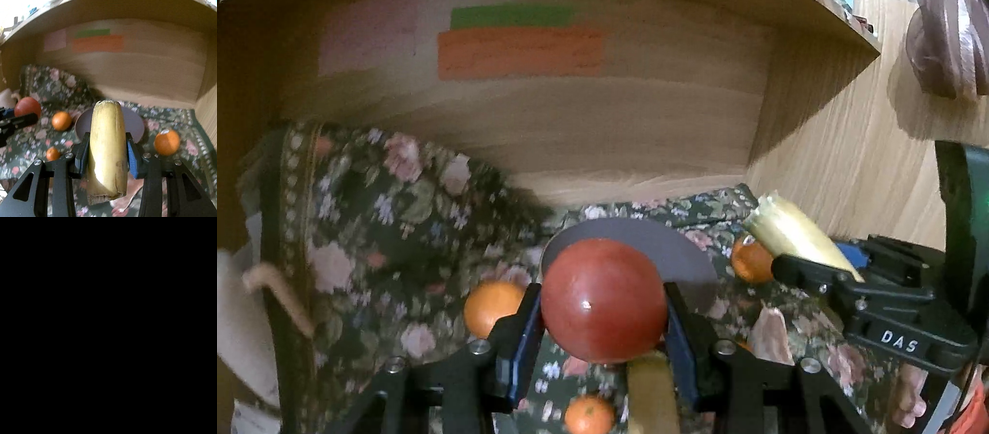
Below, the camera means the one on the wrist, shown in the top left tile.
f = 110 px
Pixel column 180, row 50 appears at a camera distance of 256 mm.
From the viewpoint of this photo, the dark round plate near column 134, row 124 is 292 mm away.
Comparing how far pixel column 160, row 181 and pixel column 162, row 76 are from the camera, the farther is pixel column 162, row 76.
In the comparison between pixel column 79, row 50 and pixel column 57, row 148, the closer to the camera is pixel column 57, row 148.
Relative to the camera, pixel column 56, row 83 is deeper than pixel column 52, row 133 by 67 mm.
